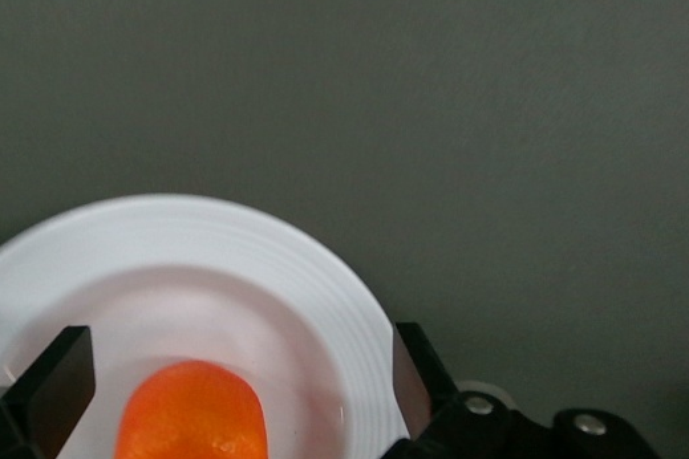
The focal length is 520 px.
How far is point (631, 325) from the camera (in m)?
0.277
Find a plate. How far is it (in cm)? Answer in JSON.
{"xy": [181, 226], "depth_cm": 22.0}
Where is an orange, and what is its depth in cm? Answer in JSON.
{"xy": [193, 429], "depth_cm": 19.6}
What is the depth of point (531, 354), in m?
0.272
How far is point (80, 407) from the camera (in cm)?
14.2
